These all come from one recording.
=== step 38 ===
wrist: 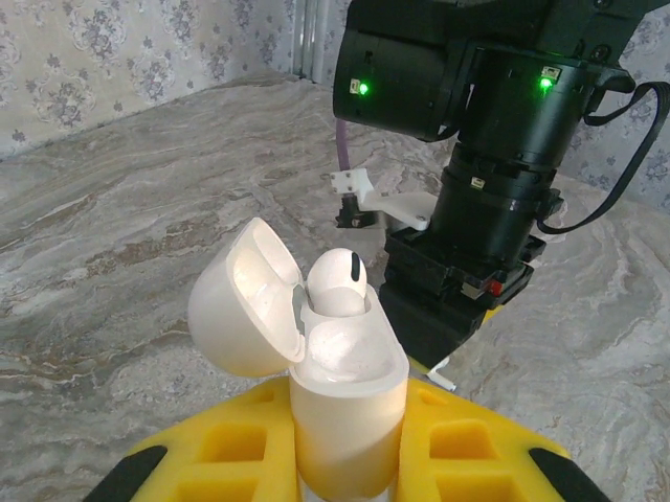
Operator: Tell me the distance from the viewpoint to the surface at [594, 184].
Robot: About 61.5 centimetres.
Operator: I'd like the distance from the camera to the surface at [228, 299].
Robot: About 6.0 centimetres.
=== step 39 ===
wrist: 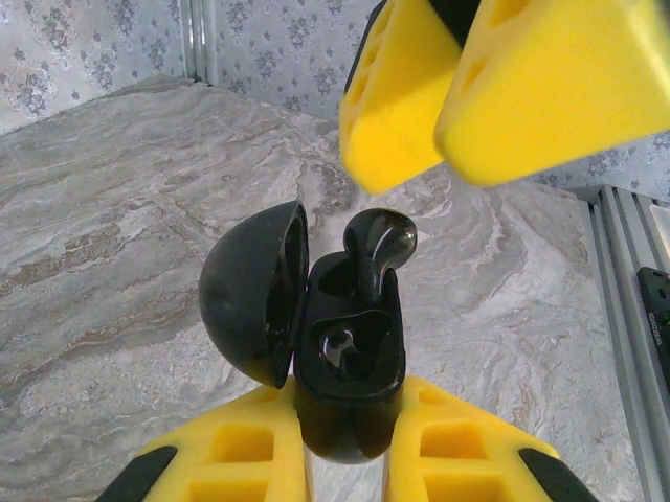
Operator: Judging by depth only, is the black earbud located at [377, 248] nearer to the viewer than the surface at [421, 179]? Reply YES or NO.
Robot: YES.
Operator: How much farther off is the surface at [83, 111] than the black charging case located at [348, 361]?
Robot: About 48.7 centimetres.
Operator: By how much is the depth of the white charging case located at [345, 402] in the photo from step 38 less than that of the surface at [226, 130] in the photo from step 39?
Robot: 52.2 centimetres.
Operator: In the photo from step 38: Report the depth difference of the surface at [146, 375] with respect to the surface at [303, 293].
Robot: About 17.5 centimetres.
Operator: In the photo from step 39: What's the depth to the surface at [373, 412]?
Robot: About 6.7 centimetres.
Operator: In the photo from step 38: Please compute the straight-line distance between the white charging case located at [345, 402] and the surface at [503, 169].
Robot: About 18.4 centimetres.
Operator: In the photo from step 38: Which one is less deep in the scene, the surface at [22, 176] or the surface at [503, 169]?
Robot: The surface at [503, 169].
